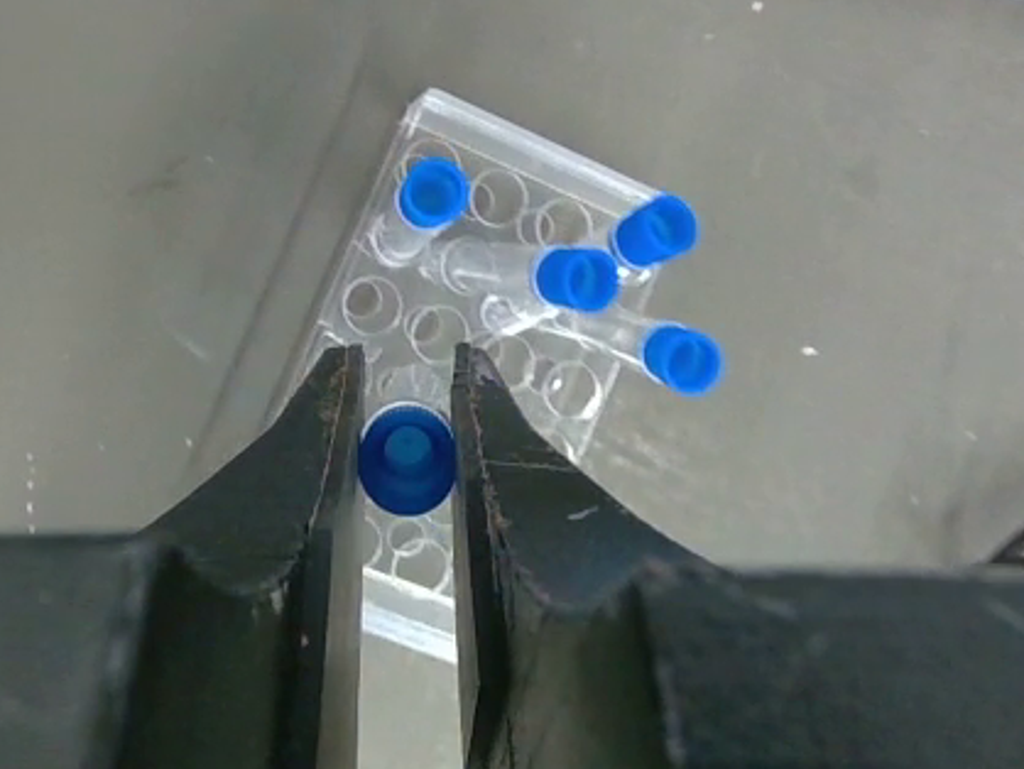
If this photo were flipped top-to-bottom, would the blue cap at pixel (405, 446) appear to the left or right of the test tube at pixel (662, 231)?
1) left
2) right
Answer:
1
With view-space z negative in front of the camera, would the blue cap at pixel (405, 446) or the test tube have a z of smaller magnitude? Select the test tube or the blue cap at pixel (405, 446).
1) the blue cap
2) the test tube
Answer:
1
Numbering them 1 and 2 from the left in this photo, which gets number 1, the test tube or the blue cap at pixel (405, 446)?
1) the test tube
2) the blue cap
Answer:
2
After mirroring the image top-to-bottom, which would appear higher, the test tube or the blue cap at pixel (405, 446)?
1) the test tube
2) the blue cap
Answer:
2
Suppose you list the objects from nearest to farthest relative to the camera. Is the blue cap at pixel (405, 446) listed later than the test tube?
1) no
2) yes
Answer:
1
